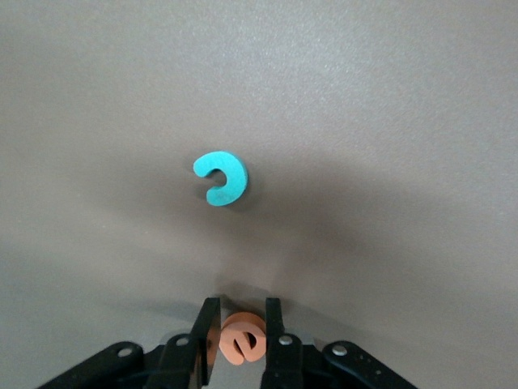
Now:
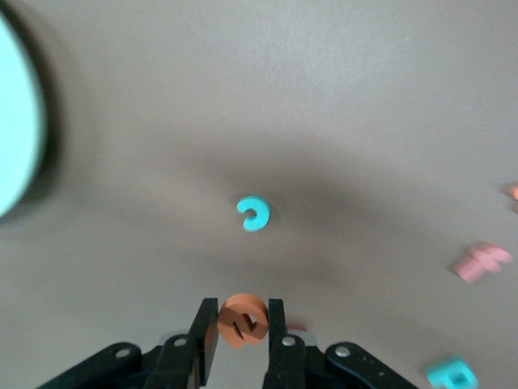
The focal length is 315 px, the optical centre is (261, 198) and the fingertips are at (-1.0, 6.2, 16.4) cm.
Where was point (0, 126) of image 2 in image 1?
out of view
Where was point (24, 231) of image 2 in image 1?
out of view
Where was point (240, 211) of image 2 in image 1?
[201, 173]
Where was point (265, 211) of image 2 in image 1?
[240, 173]
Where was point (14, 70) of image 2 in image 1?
out of view
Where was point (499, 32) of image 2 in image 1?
out of view
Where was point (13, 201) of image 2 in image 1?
out of view
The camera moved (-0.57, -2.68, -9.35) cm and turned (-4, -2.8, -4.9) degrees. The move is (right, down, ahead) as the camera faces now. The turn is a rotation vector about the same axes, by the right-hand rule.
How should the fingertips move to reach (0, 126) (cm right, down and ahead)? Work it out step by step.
In image 1: out of view, so can't triangulate
Estimated depth: about 23.3 cm
Right of the camera: about -19.6 cm
Down from the camera: about -5.4 cm
Offset = (right, down, depth) - fingertips = (-19.6, -5.4, 23.3) - (-1.0, 6.2, 16.4) = (-18.6, -11.6, 6.9) cm
Between the fingers? no
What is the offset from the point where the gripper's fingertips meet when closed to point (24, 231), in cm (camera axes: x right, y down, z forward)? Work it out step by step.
In image 1: out of view, so can't triangulate
Estimated depth: about 26.5 cm
Right of the camera: about -20.2 cm
Down from the camera: about 2.8 cm
Offset = (right, down, depth) - fingertips = (-20.2, 2.8, 26.5) - (-1.0, 6.2, 16.4) = (-19.2, -3.4, 10.1) cm
Between the fingers? no
